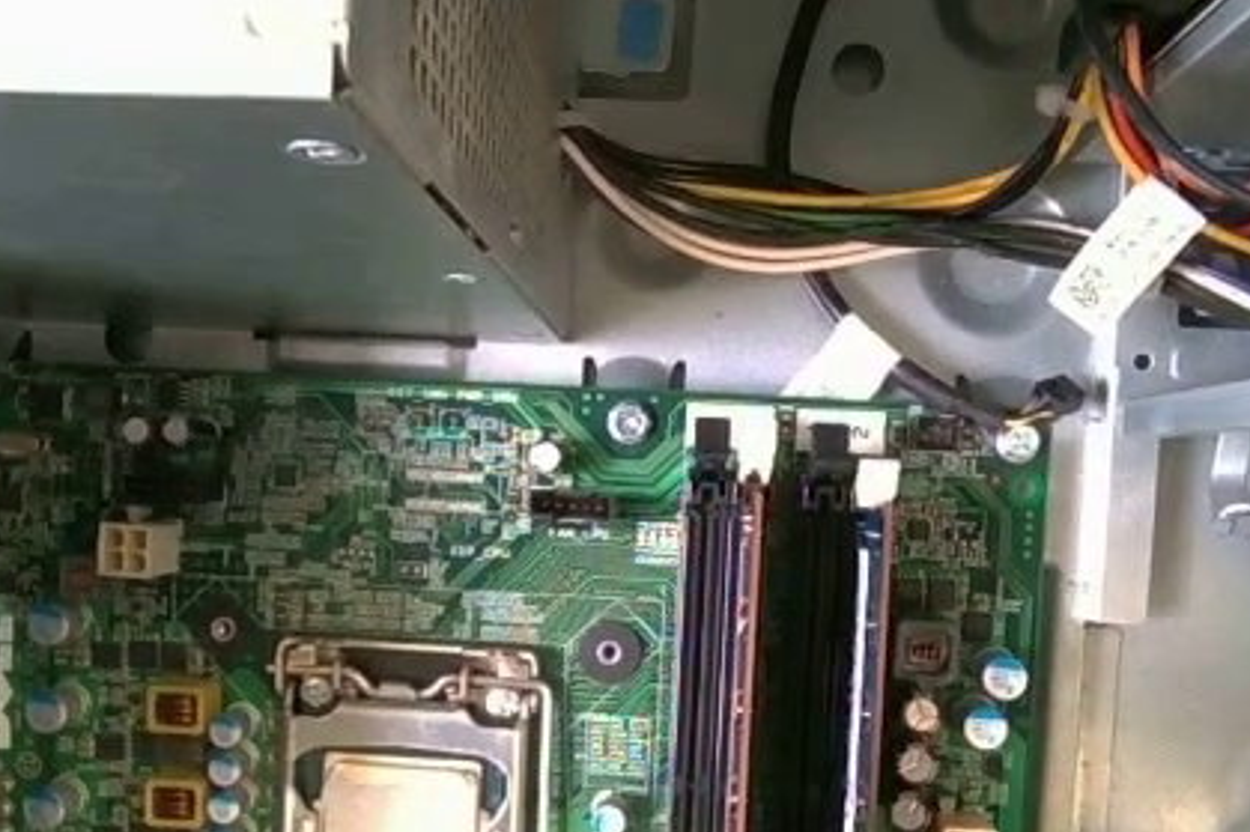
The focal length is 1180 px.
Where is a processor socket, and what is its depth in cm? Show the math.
Position in the image: (413, 744)
Edge pixels: (284, 812), (529, 812)
Apparent span = 529 − 284 = 245 px
Actual span ≈ 4.7 cm
Depth = focal length × actual span / apparent span = 1180 × 4.7 / 245 = 22.6 cm
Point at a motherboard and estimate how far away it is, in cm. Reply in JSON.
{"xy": [314, 699], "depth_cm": 22.5}
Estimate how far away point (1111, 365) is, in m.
0.223
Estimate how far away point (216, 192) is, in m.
0.111
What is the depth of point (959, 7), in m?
0.225
